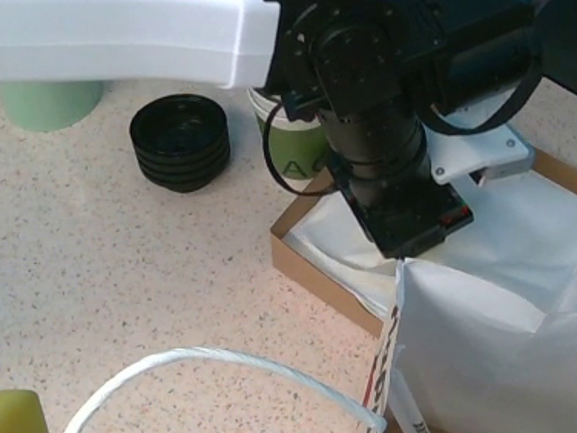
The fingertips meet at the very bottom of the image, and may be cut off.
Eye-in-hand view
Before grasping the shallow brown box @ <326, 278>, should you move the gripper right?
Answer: yep
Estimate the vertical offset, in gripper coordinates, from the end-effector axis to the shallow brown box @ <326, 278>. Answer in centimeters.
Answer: 19 cm down
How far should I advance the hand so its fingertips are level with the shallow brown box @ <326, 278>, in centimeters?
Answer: 33 cm
